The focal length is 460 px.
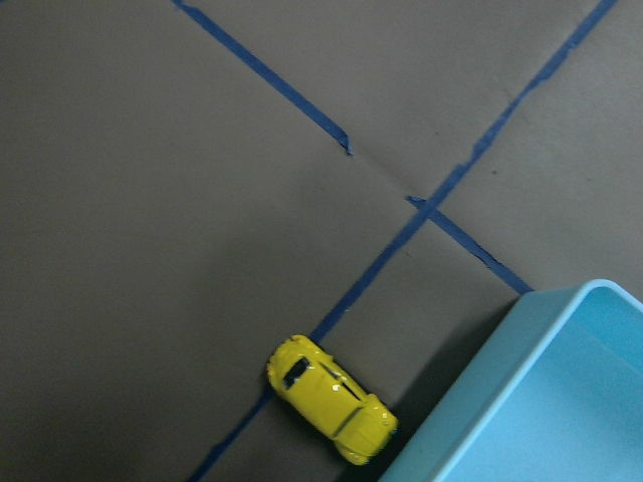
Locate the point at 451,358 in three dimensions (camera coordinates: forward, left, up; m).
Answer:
(0.365, -0.101, -0.094)

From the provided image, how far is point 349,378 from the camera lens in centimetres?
34.8

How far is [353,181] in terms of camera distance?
0.379 m

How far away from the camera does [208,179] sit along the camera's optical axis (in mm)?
385

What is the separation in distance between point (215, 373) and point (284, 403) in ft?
0.199

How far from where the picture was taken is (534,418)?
35.8 cm

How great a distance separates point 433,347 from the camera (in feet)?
1.203

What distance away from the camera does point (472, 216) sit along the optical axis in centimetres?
37.3

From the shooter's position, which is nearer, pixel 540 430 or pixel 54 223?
pixel 540 430

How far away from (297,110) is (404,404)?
0.252 m

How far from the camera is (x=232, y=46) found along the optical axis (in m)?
0.391

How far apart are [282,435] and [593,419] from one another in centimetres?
24.1

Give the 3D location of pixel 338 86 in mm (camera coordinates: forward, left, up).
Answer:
(386, -13, 127)

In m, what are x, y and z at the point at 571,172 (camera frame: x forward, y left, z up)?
(0.371, -0.198, 0.054)

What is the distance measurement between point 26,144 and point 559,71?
0.448 meters

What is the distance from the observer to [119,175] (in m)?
0.388

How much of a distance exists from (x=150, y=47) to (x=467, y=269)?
32.3cm

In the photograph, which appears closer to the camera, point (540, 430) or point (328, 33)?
point (540, 430)

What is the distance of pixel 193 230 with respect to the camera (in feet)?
1.255

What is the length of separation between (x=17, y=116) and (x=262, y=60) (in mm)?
216
